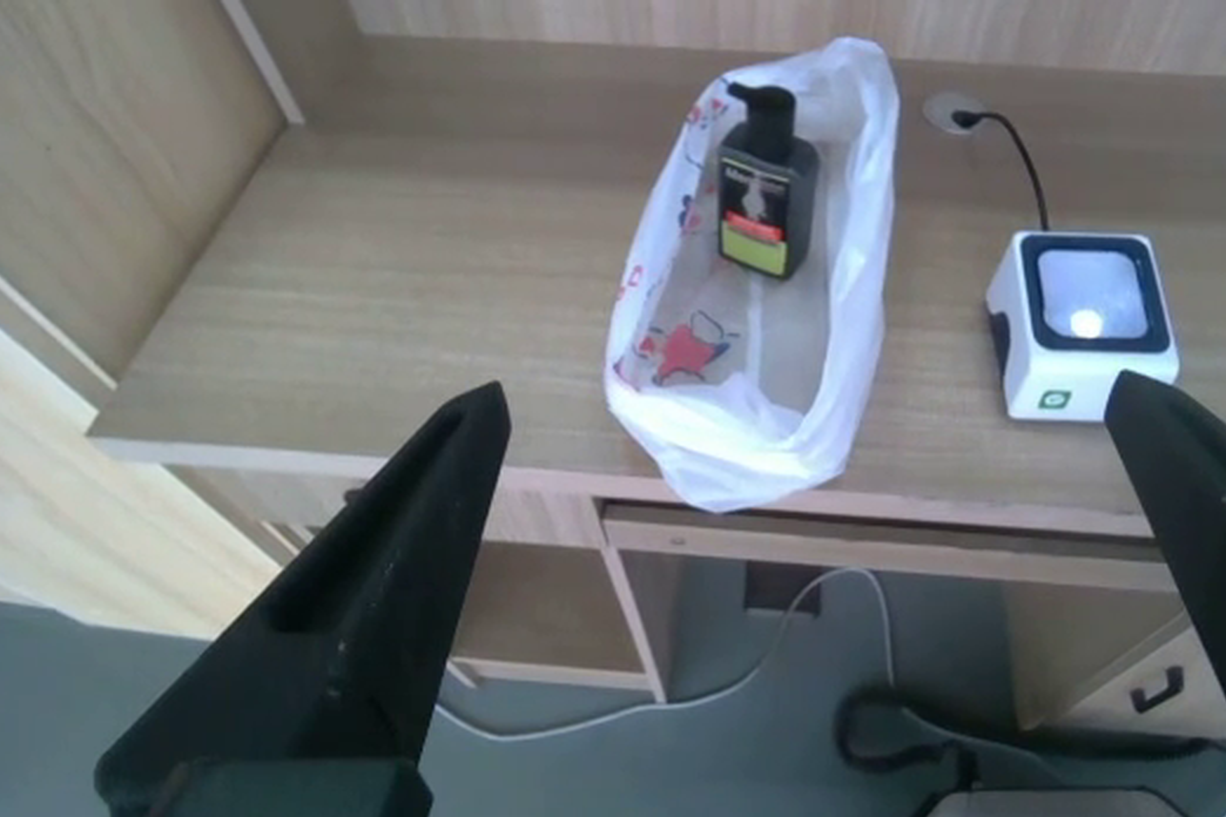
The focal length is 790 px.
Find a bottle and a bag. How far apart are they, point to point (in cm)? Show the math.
Bottle: at (766, 160), depth ≈ 49.7 cm
Bag: at (741, 348), depth ≈ 53.4 cm
Gap across the image ≈ 11.7 cm
Depth gap = 53.4 - 49.7 = 3.7 cm
Distance = √(gap across the image² + depth gap²) = √(11.7² + 3.7²) = 12.3 cm
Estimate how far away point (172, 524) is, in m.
0.727
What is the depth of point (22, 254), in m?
0.484
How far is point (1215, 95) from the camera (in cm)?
70.4
